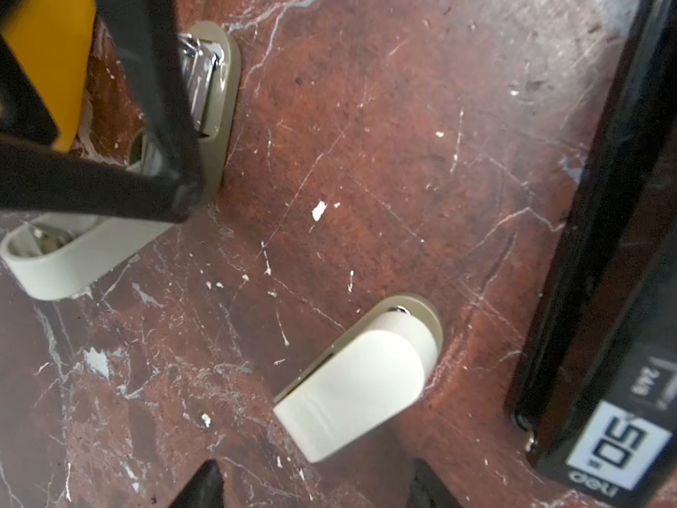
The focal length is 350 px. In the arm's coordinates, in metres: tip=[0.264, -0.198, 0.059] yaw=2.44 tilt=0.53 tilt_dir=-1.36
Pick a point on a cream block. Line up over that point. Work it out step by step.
Cream block: at (358, 389)
Where the gripper would land: (336, 443)
Gap right in the image ≈ 0.008 m
Gap up in the image ≈ 0.020 m
Image right, in the arm's axes = (cos(yaw), sin(yaw)) = (cos(2.44), sin(2.44)) = (-0.764, 0.645)
Image up, in the arm's axes = (-sin(yaw), cos(yaw)) = (-0.645, -0.764)
Move = gap right × image right + gap up × image up = 0.008 × (-0.764, 0.645) + 0.020 × (-0.645, -0.764) = (-0.019, -0.010) m
New position = tip + move = (0.264, -0.198) + (-0.019, -0.010) = (0.245, -0.208) m
Distance to move = √((-0.019)² + (-0.010)²) = 0.021 m
Lined up before the move (within 0.02 m)? 0.021 ≥ 0.02, so no
